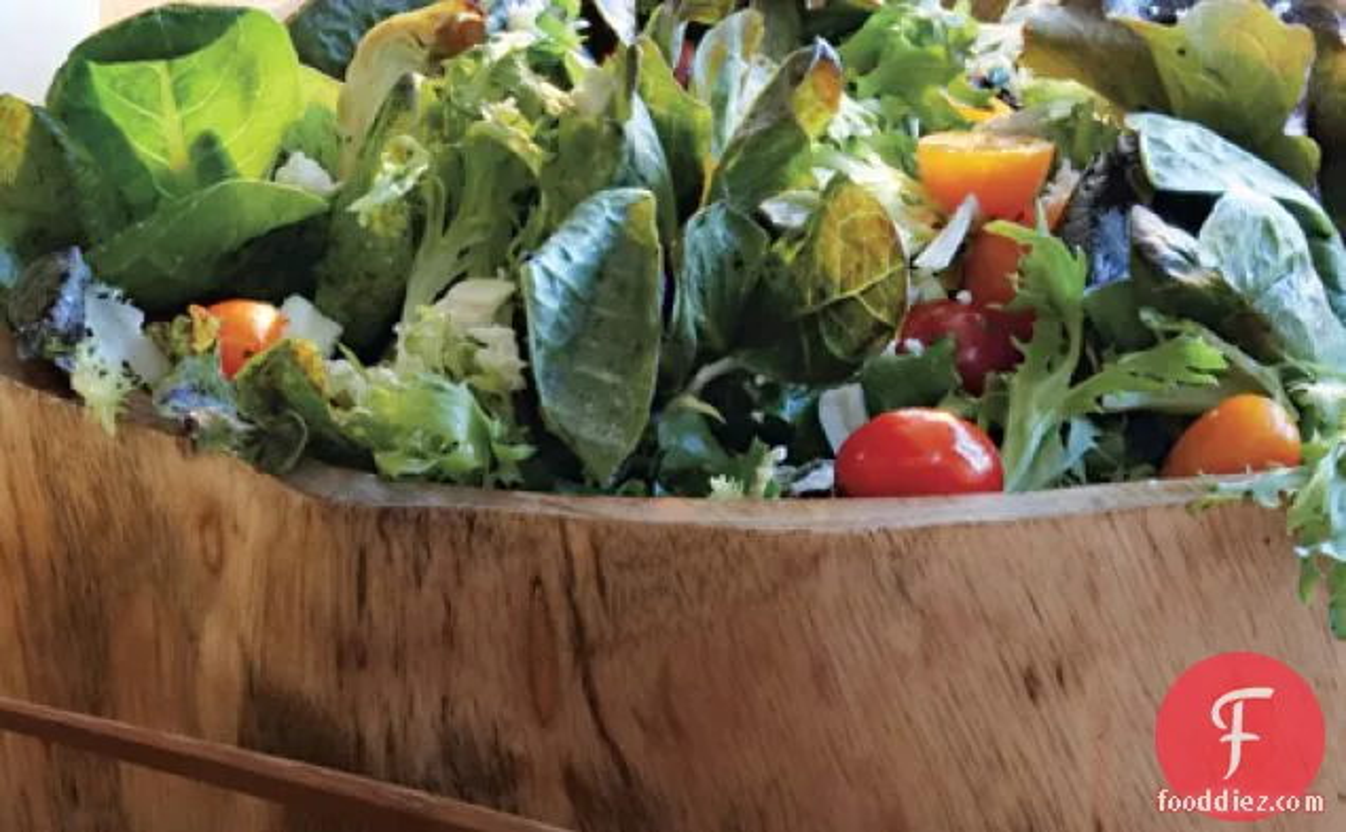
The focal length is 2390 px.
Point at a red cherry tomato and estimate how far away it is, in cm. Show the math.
Position in the image: (919, 458)
Endpoints: (837, 458), (999, 456)
Size in pixels = sqrt((999 - 837)^2 + (458 - 456)^2) = 162 px
Actual size ≈ 2.7 cm
Distance from the camera = focal length * actual size / size in pixels = 2390 * 2.7 / 162 = 39.8 cm
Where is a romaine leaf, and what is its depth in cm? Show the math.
Position in the image: (597, 327)
Endpoints: (589, 475), (604, 191)
Size in pixels = sqrt((604 - 589)^2 + (475 - 191)^2) = 284 px
Actual size ≈ 4.8 cm
Distance from the camera = focal length * actual size / size in pixels = 2390 * 4.8 / 284 = 40.4 cm
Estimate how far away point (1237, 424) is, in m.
0.400
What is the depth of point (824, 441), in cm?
43.5
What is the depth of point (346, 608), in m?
0.403
